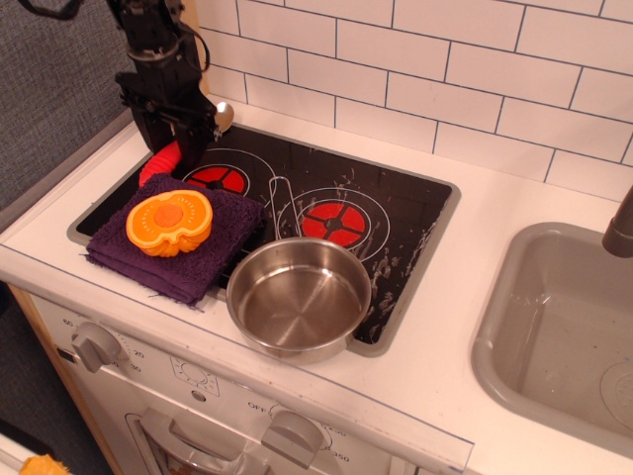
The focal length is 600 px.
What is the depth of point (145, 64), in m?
0.465
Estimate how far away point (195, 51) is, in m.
0.489
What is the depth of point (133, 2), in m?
0.435
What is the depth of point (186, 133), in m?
0.495
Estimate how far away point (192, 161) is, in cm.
52.2
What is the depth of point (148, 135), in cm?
52.9
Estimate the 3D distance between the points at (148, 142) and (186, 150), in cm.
4.6
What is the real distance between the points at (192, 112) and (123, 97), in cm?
7.5
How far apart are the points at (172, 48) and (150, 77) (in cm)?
3.3
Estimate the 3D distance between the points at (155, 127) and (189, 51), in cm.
8.2
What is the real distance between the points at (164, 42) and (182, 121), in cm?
6.7
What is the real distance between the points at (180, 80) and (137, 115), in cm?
5.5
